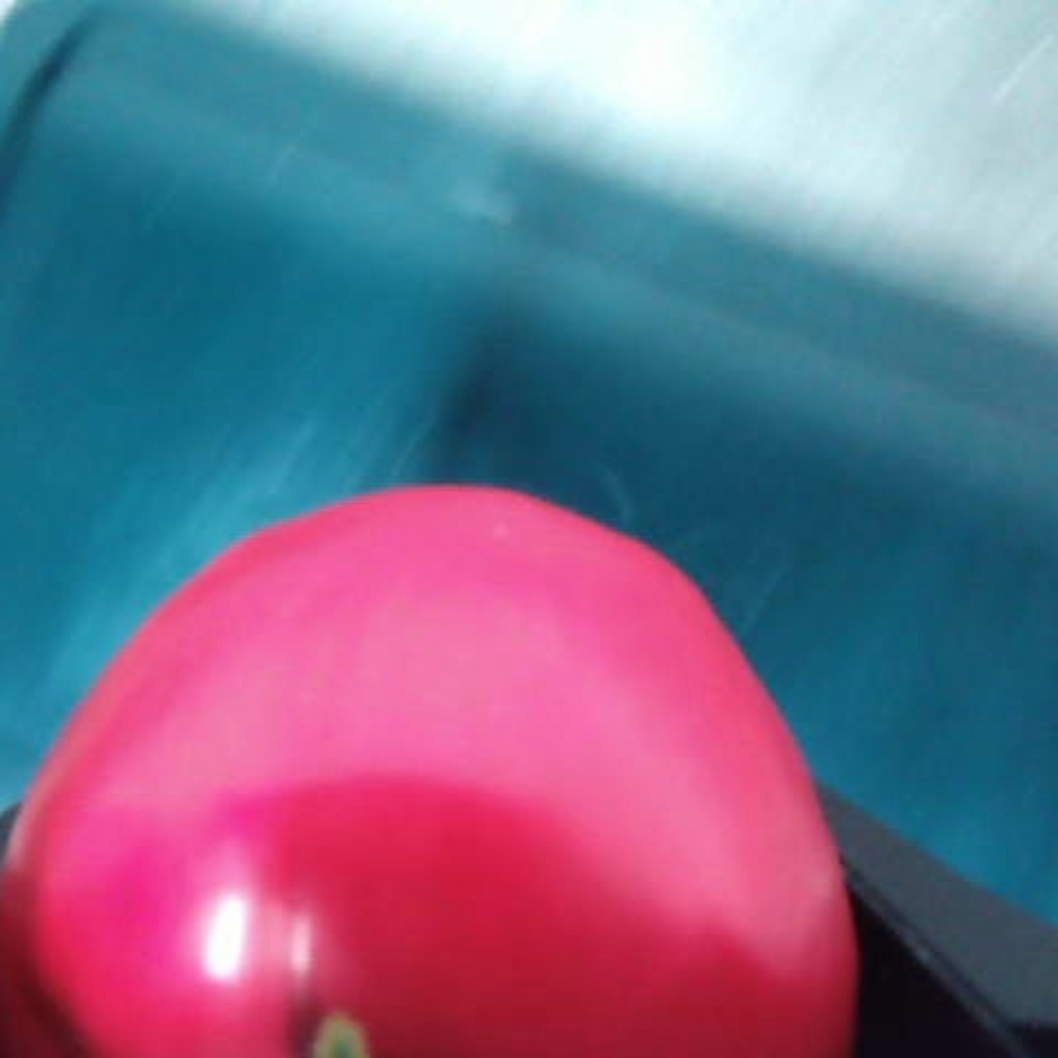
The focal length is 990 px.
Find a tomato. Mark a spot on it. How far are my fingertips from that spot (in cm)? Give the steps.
Where the fingertips would meet: pixel (431, 764), depth ≈ 12.3 cm
Tomato: pixel (437, 781), depth ≈ 6.7 cm
Forward = object depth − fingertip depth = 6.7 − 12.3 = -5.6 cm
Right of the fingertips ≈ 0.0 cm
Down from the fingertips ≈ -1.2 cm
Total distance = √(forward² + right² + down²) = √((-5.6)² + 0.0² + (-1.2)²) = 5.7 cm
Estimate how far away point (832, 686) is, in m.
0.181
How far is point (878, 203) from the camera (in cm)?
18.2
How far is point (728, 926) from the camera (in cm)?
6.7
